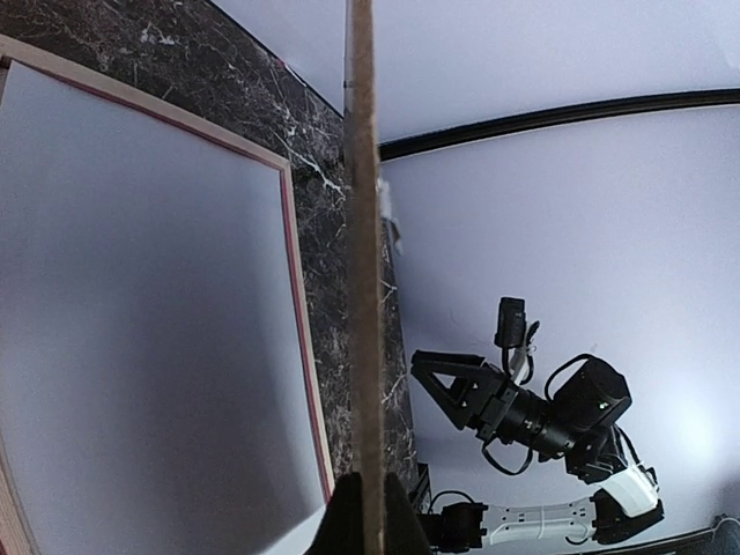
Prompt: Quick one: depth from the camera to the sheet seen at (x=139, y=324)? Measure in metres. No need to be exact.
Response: 0.24m

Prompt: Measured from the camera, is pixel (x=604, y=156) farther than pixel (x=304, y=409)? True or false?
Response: True

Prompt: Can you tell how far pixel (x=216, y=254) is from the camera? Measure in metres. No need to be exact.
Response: 0.32m

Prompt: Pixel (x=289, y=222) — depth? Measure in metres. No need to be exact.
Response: 0.44m

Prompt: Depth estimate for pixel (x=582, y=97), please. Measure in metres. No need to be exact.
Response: 0.69m

